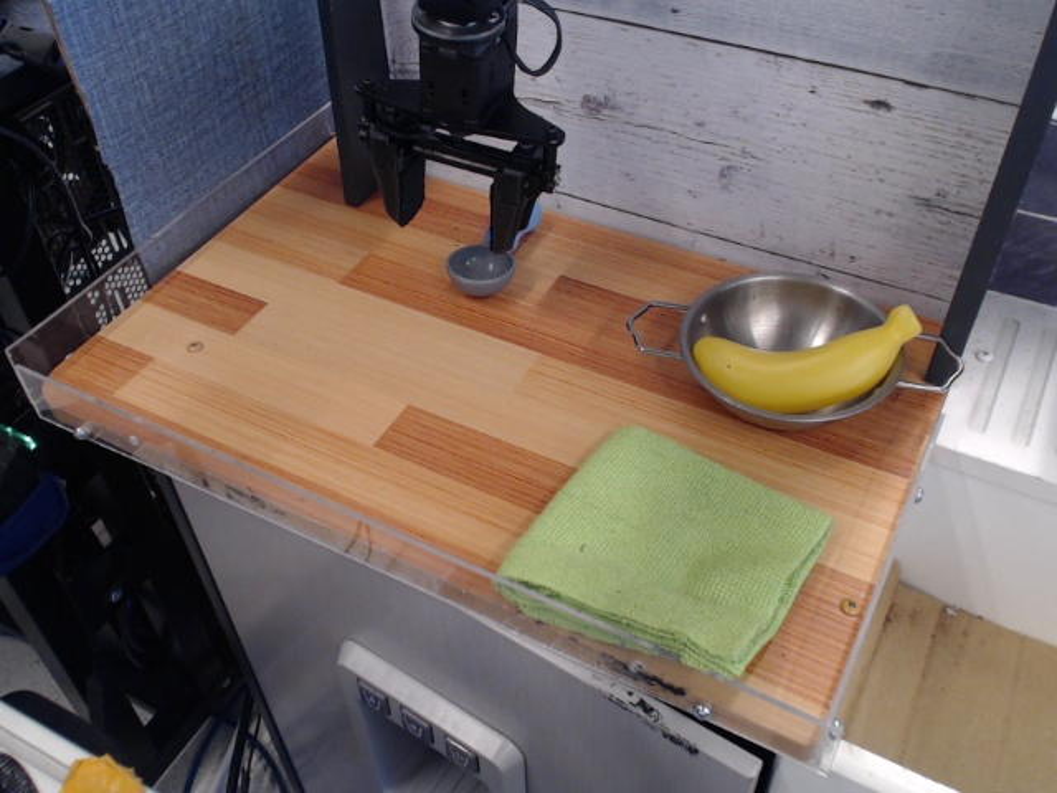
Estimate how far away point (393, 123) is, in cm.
47.4
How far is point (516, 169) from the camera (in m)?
0.458
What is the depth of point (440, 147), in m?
0.474
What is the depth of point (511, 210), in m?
0.471
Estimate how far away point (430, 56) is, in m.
0.434
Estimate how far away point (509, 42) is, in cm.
45.4
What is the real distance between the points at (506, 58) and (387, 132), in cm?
6.5
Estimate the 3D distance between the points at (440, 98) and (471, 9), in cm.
4.7
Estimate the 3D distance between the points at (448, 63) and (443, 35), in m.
0.017
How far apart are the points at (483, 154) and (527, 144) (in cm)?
2.9
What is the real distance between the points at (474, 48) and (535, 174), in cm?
6.6
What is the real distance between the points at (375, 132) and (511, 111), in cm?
6.5
